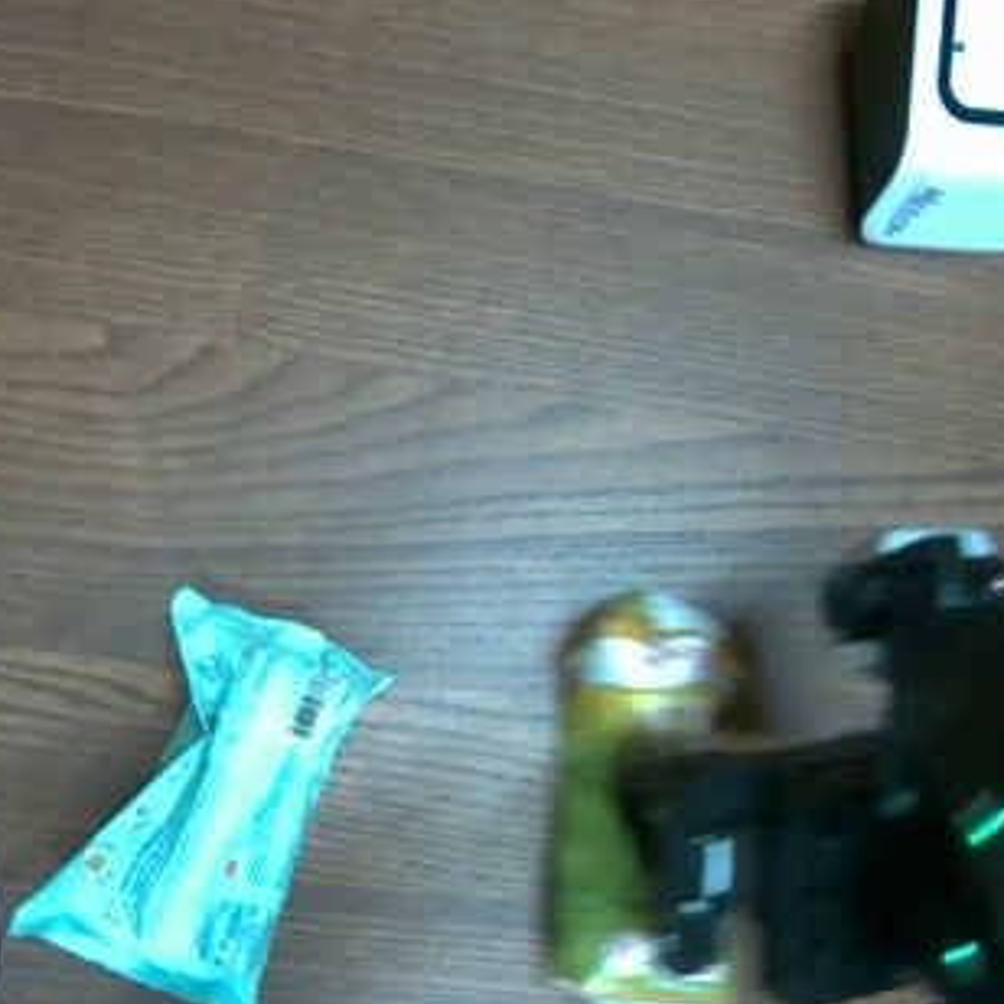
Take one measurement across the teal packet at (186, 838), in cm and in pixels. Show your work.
True size ≈ 12.2 cm
Edge pixels: (130, 976), (277, 620)
Size in the image = sqrt((277 - 130)^2 + (976 - 620)^2) = 385 px
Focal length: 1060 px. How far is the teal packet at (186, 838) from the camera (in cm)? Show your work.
Distance = focal length * true size / size in the image = 1060 * 12.2 / 385 = 33.6 cm
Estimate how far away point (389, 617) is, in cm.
39.7
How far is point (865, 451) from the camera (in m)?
0.442
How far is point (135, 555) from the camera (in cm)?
38.5
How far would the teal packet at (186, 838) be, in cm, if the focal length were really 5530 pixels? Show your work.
Distance = focal length * true size / size in the image = 5530 * 12.2 / 385 = 175.2 cm
